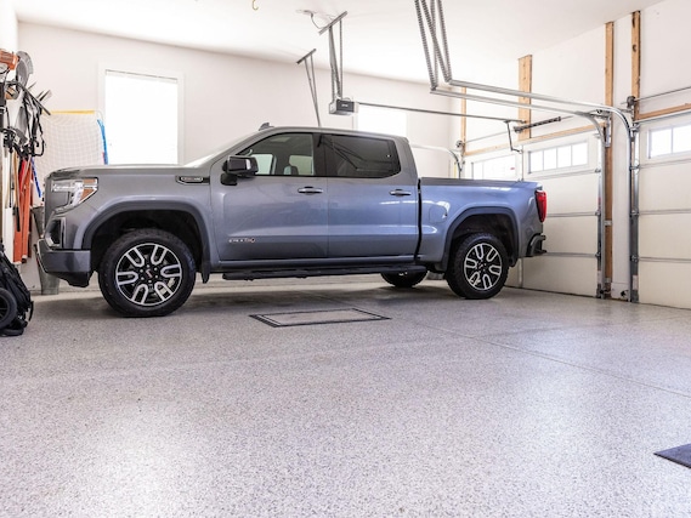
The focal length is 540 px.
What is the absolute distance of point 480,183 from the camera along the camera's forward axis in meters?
5.79

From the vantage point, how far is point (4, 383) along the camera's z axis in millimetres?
2503

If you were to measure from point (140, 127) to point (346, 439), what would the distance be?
21.3 ft

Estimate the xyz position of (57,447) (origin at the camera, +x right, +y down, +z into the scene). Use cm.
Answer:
(-94, 61, 177)

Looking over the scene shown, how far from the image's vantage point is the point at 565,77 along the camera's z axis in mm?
7099

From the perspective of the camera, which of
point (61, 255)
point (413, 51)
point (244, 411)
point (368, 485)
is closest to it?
point (368, 485)

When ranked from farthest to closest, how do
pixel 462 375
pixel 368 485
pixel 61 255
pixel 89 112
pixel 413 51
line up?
pixel 413 51, pixel 89 112, pixel 61 255, pixel 462 375, pixel 368 485

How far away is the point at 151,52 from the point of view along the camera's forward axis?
7.22 meters

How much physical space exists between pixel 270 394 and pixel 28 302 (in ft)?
7.95

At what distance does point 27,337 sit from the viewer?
3589mm

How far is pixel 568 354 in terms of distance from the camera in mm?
3253

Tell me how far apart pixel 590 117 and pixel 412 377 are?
509 cm

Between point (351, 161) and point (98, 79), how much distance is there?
387 cm

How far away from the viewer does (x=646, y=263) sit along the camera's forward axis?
6071 millimetres

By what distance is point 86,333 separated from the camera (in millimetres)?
3782

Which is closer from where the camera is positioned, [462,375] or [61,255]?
[462,375]

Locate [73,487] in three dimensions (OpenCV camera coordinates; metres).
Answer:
(-0.74, 0.63, 1.49)

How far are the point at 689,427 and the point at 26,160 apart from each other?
6224 millimetres

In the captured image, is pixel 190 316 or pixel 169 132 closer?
pixel 190 316

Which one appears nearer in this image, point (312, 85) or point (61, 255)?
point (61, 255)

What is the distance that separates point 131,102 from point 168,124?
1.71 ft

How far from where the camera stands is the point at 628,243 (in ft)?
20.5

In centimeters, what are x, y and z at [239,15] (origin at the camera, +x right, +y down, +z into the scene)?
(-123, -284, 630)
